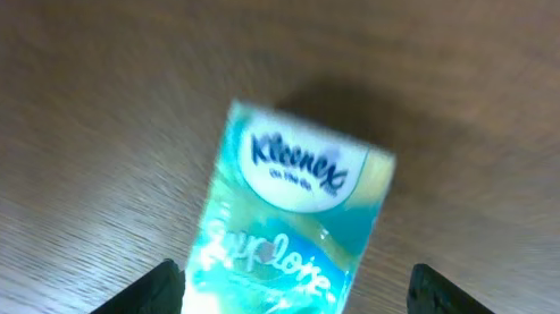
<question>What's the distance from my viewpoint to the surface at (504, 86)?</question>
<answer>Around 4.6 inches</answer>
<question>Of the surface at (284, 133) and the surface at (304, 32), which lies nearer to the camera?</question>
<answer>The surface at (284, 133)</answer>
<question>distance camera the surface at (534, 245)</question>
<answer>Around 4.7 inches</answer>
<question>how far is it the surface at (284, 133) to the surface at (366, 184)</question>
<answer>Around 1.1 inches</answer>
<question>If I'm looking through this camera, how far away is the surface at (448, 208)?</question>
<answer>Around 5.0 inches</answer>
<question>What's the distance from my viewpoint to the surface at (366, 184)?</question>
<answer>Around 4.2 inches</answer>
